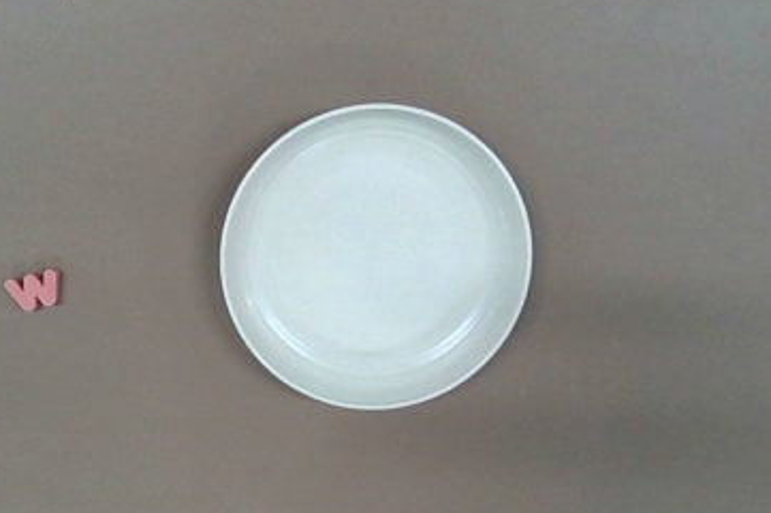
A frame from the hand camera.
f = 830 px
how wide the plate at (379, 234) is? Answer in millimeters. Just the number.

197

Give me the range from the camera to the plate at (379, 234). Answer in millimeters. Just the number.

539

